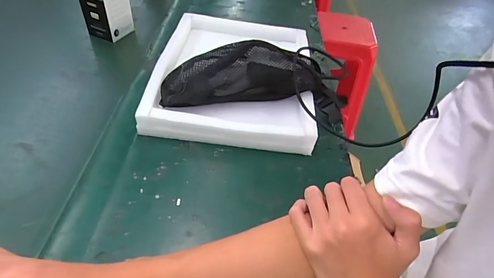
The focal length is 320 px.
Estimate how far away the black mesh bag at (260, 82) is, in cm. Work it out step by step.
Endpoints: (163, 79), (337, 96)
Real size ~ 31.1 cm
Size in the image = sqrt((337 - 163)**2 + (96 - 79)**2) = 175 px
Depth = focal length * real size / size in the image = 320 * 31.1 / 175 = 56.9 cm
